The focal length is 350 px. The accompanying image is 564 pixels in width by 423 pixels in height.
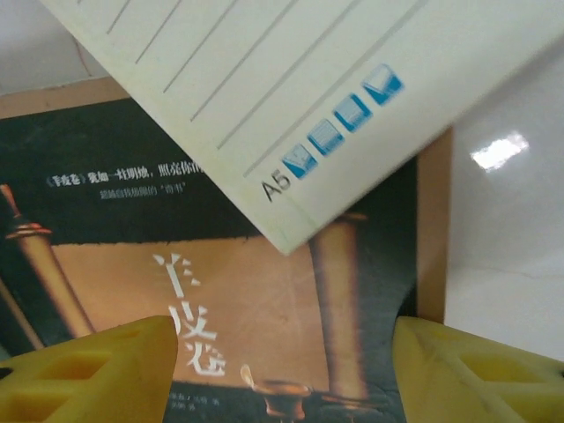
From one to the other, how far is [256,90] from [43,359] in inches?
2.78

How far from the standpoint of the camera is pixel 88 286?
0.112 m

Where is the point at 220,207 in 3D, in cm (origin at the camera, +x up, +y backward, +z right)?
(0.1, -9.1, -1.5)

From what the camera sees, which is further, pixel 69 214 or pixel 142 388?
pixel 69 214

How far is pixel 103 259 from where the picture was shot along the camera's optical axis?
10.6 centimetres

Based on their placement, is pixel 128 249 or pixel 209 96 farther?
pixel 128 249

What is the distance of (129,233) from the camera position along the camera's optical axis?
0.099 meters

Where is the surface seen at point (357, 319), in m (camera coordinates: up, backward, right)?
(-0.031, -0.099, 0.022)

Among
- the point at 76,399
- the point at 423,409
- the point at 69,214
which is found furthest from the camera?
the point at 69,214

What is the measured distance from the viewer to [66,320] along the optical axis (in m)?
0.121

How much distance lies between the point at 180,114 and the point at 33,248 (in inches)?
2.80

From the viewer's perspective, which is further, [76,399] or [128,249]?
[128,249]

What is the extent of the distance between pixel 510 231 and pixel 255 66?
8.0 cm

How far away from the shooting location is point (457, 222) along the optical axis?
0.095 meters

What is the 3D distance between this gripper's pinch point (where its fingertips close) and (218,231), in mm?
34

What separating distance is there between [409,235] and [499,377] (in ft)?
0.114

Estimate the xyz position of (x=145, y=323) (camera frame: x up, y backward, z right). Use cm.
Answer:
(-2.8, -8.5, -3.3)

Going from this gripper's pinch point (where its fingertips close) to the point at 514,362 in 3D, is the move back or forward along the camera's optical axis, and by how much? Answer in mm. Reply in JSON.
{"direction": "back", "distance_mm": 25}

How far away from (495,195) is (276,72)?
0.065 meters

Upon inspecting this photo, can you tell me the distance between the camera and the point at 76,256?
10.7 cm

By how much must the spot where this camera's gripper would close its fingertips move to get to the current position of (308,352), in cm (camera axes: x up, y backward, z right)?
(-1.0, -1.4, 0.8)

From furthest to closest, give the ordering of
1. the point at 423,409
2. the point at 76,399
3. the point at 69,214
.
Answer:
the point at 69,214 → the point at 423,409 → the point at 76,399

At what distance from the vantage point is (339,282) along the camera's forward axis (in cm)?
9.4

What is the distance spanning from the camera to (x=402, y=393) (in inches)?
3.47

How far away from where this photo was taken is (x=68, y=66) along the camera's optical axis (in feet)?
0.304

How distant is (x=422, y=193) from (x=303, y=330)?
5.3 cm

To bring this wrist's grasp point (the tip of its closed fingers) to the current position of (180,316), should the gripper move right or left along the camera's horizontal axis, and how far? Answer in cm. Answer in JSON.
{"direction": "left", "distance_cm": 3.3}
